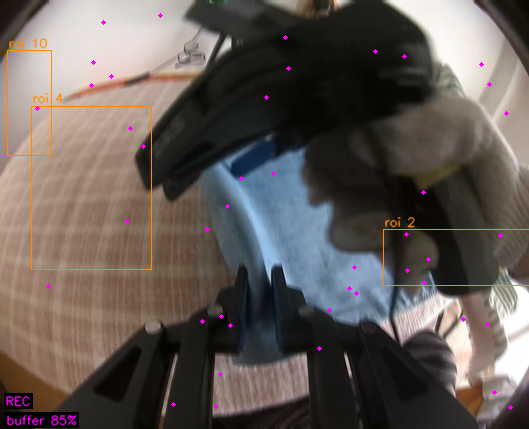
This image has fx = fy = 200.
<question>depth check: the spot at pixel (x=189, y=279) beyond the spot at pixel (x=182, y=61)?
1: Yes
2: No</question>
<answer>2</answer>
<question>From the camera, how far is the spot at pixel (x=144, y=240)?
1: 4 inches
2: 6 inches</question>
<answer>2</answer>
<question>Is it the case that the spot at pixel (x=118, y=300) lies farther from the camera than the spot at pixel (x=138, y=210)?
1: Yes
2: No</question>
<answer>2</answer>
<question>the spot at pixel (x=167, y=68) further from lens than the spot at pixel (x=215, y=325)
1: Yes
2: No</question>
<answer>1</answer>
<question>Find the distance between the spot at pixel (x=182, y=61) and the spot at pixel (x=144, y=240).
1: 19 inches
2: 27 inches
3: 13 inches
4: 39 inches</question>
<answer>1</answer>
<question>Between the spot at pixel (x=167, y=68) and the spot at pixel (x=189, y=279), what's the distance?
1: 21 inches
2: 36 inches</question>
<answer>1</answer>
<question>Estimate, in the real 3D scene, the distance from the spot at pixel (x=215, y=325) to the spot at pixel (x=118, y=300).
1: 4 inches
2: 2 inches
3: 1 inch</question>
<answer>1</answer>
